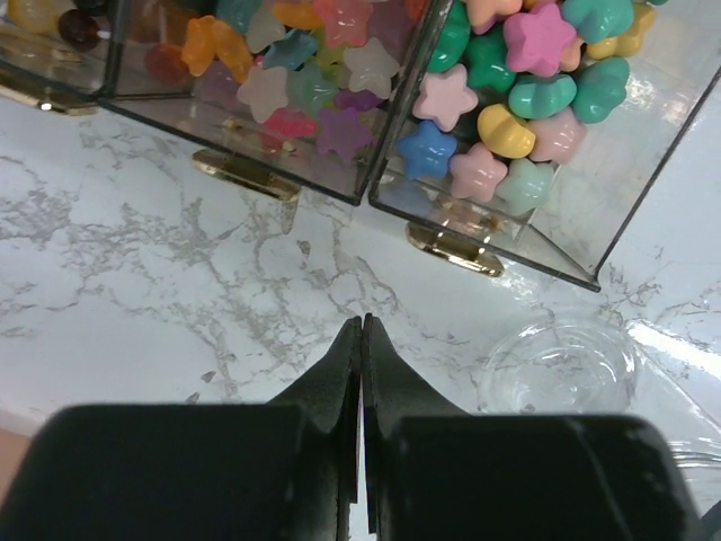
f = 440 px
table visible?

Yes

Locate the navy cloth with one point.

Not visible

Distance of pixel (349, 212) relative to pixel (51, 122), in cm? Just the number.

13.4

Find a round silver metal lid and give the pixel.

Not in the image

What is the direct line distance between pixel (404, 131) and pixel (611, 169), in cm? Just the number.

9.2

